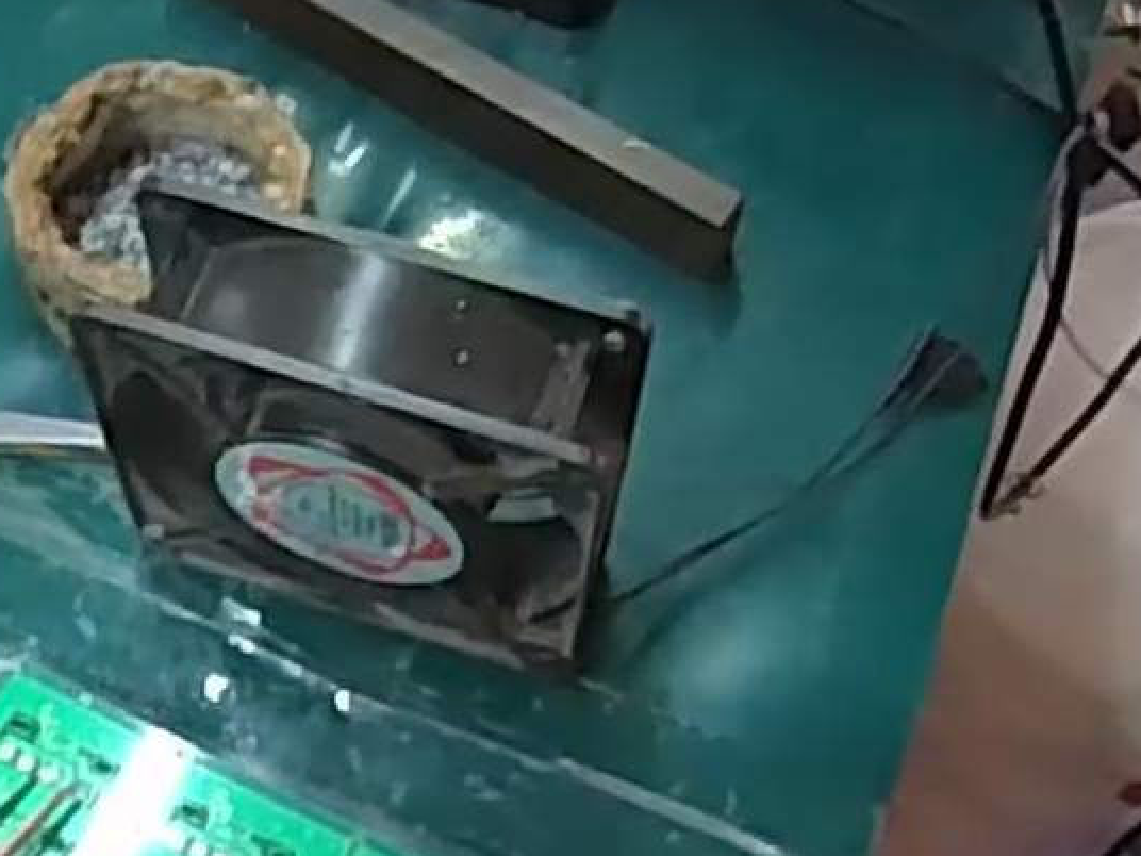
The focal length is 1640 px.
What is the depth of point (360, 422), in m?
0.37
